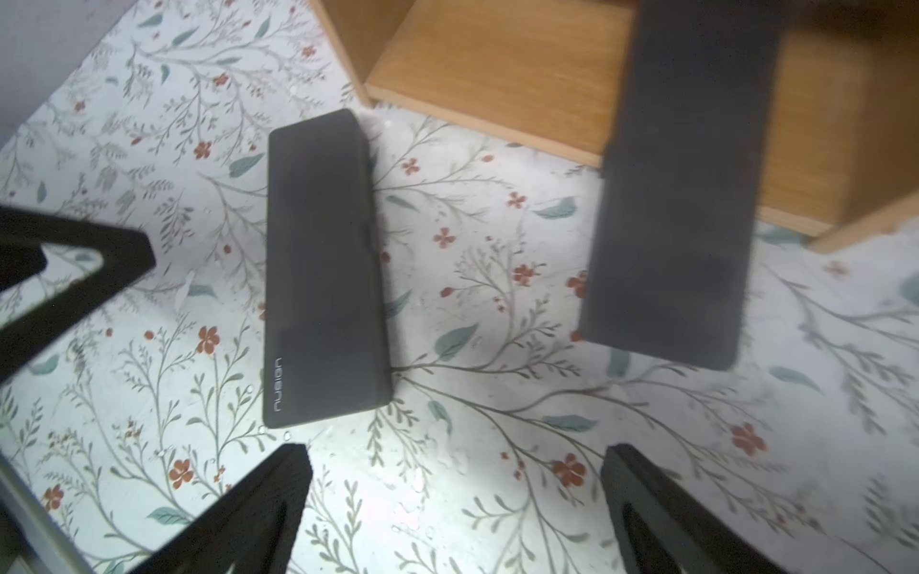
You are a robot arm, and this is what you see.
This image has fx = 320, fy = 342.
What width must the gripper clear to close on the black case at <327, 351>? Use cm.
7.6 cm
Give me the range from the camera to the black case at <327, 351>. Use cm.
19.3 cm
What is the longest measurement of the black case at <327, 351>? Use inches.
8.0 in
